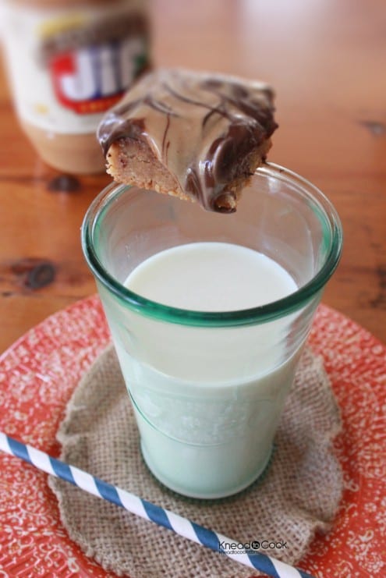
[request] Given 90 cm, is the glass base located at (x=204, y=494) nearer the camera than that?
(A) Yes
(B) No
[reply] (A) Yes
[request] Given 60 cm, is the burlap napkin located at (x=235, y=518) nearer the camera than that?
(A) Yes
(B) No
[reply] (A) Yes
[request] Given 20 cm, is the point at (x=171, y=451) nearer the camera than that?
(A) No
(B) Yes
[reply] (A) No
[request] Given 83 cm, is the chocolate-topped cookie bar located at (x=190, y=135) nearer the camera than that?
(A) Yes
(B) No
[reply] (A) Yes
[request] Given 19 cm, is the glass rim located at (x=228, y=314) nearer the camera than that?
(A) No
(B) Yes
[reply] (A) No
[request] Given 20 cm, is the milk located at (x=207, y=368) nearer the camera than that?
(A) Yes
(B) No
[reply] (B) No
